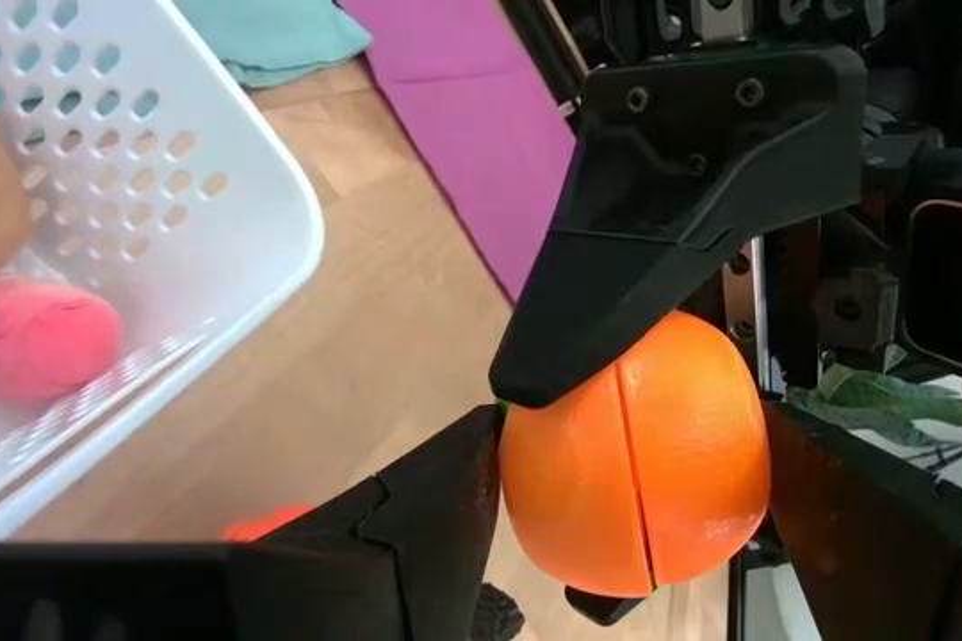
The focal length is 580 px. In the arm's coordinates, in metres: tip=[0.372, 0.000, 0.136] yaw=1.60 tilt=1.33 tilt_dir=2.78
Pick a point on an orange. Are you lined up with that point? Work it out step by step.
Orange: at (635, 456)
Spot straight below the gripper: (186, 576)
Error right in the image ~ -0.010 m (measured parallel to the ground, though from here the point appears right of the landing spot)
Error up in the image ~ -0.015 m (measured parallel to the ground, though from here the point appears above the landing spot)
Image right, in the arm's axes = (cos(yaw), sin(yaw)) = (cos(1.60), sin(1.60)) = (-0.029, 1.000)
Image up, in the arm's axes = (-sin(yaw), cos(yaw)) = (-1.000, -0.029)
Move = error right * image right + error up * image up = -0.010 * (-0.029, 1.000) + (-0.015) * (-1.000, -0.029) = (0.015, -0.010) m
New position = tip + move = (0.372, 0.000) + (0.015, -0.010) = (0.387, -0.010) m
Length of the move = sqrt(0.015**2 + (-0.010)**2) = 0.018 m
Lined up (within 0.02 m)? 0.018 < 0.02, so yes
